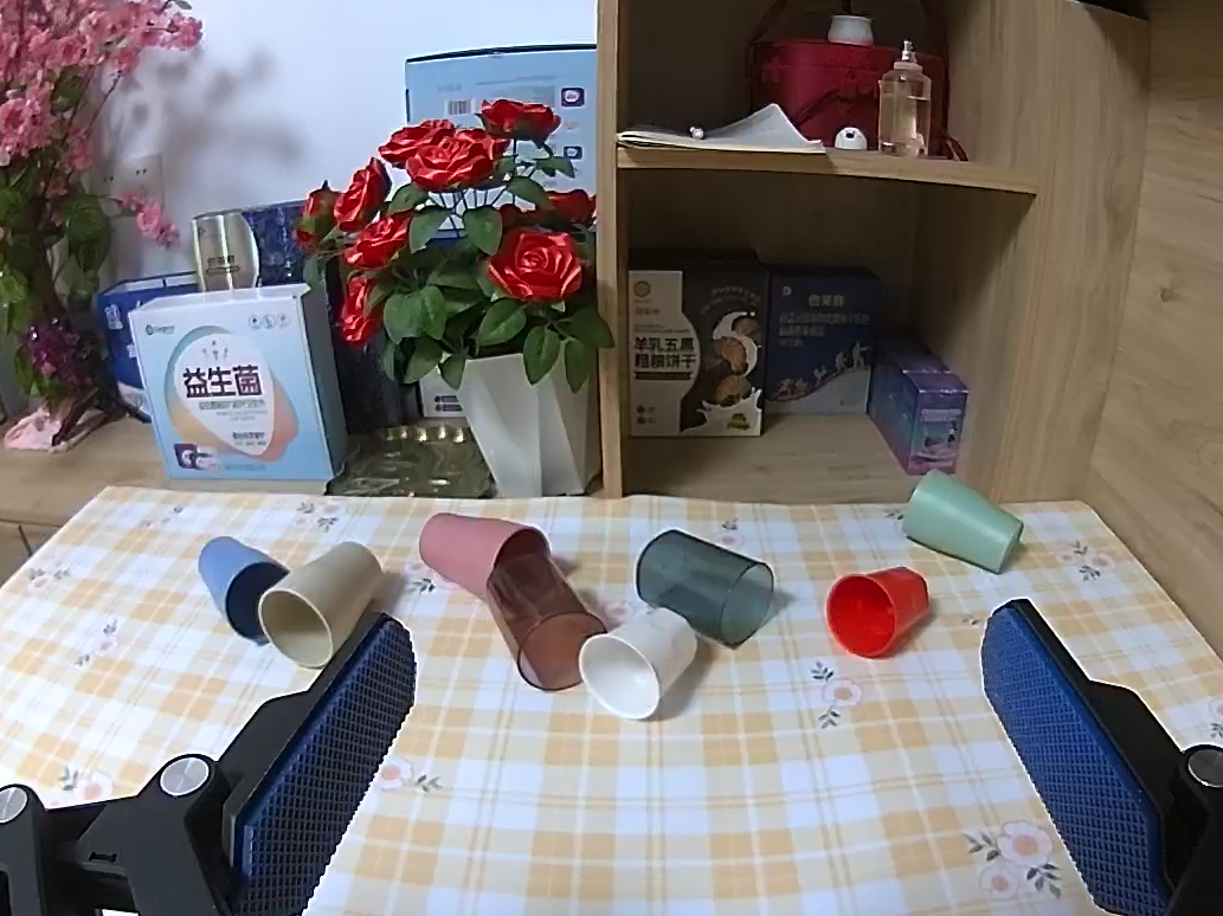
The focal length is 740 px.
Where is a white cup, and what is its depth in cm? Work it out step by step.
Position in the image: (633, 663)
Edge pixels: (605, 634), (674, 685)
Span in pixels = sqrt((674 - 605)**2 + (685 - 634)**2) = 86 px
Actual span ~ 5.9 cm
Distance = focal length * actual span / span in pixels = 740 * 5.9 / 86 = 50.8 cm
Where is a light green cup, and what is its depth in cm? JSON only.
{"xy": [950, 520], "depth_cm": 66.3}
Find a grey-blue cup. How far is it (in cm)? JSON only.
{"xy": [239, 573], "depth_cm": 50.3}
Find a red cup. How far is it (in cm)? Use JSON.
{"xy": [877, 610], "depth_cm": 58.1}
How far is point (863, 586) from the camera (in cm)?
57.1
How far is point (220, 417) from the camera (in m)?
0.802
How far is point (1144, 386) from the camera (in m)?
0.670
